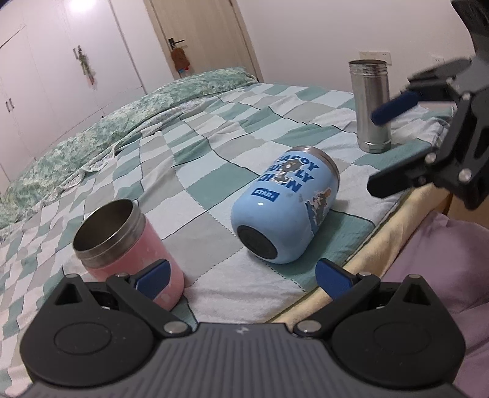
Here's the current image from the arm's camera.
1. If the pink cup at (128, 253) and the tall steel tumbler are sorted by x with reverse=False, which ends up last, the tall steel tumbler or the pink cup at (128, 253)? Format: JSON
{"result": "the tall steel tumbler"}
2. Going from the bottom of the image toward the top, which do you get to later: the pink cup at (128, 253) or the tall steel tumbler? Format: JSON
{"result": "the tall steel tumbler"}
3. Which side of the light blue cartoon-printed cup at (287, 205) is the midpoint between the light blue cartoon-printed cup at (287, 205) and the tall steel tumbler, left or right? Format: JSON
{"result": "right"}
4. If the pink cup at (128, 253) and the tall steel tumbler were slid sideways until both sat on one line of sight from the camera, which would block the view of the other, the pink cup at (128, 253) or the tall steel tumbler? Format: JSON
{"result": "the pink cup"}
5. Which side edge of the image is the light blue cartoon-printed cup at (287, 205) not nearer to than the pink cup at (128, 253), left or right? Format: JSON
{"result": "left"}
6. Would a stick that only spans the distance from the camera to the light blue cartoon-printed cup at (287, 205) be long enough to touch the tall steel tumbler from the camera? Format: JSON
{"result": "no"}
